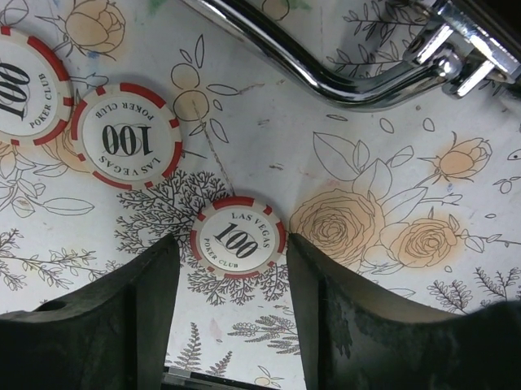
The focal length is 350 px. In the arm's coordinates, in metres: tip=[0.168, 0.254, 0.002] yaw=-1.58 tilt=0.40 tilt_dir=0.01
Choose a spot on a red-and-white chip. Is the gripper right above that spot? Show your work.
Red-and-white chip: pixel (6, 72)
Going straight down, the gripper lands at: (232, 240)
Offset right in the image ≈ -0.075 m
Offset up in the image ≈ 0.069 m
Image right, in the arm's axes = (cos(yaw), sin(yaw)) = (cos(-1.58), sin(-1.58)) = (-0.009, -1.000)
Image up, in the arm's axes = (-sin(yaw), cos(yaw)) = (1.000, -0.009)
Move = offset right × image right + offset up × image up = -0.075 × (-0.009, -1.000) + 0.069 × (1.000, -0.009) = (0.070, 0.074) m
New position = tip + move = (0.168, 0.254) + (0.070, 0.074) = (0.238, 0.328) m
Distance to move = √(0.070² + 0.074²) = 0.102 m
Lined up (within 0.02 m)? 0.102 ≥ 0.02, so no
